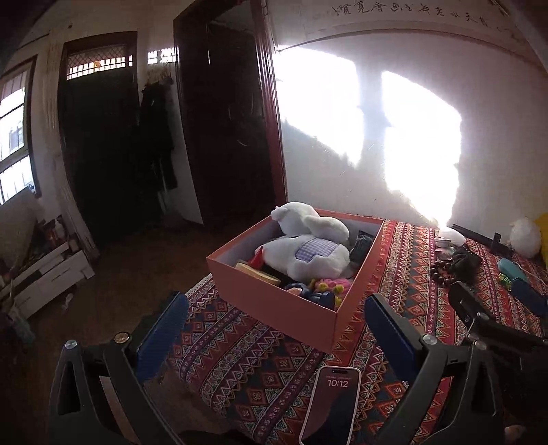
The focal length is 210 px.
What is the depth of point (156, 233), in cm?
200.7
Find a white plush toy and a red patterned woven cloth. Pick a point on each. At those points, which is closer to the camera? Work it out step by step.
White plush toy: pixel (297, 218), depth ≈ 50.7 cm
Red patterned woven cloth: pixel (253, 374), depth ≈ 31.2 cm
Depths: 31.2 < 50.7
Closer to the camera: red patterned woven cloth
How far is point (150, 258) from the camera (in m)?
1.600
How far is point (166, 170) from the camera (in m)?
1.759
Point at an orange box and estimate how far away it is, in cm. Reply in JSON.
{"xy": [318, 326], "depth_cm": 31.1}
